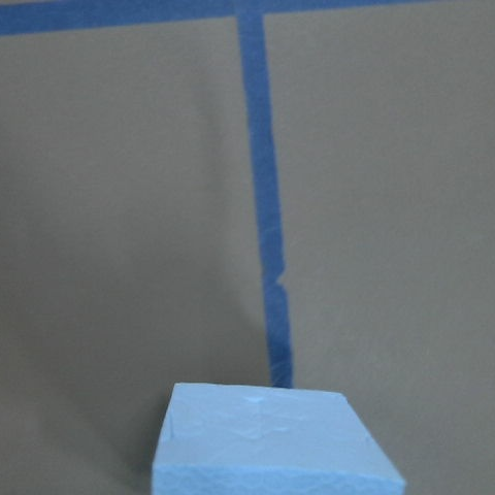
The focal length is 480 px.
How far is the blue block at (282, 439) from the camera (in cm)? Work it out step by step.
Physical size ≈ 6.1 cm
Opposite edges: (159, 439), (372, 439)
Apparent size = 372 − 159 = 213 px
Depth = focal length × physical size ÷ apparent size = 480 × 6.1 ÷ 213 = 13.7 cm
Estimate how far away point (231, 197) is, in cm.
18.2
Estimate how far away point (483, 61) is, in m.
0.190
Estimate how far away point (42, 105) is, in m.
0.169
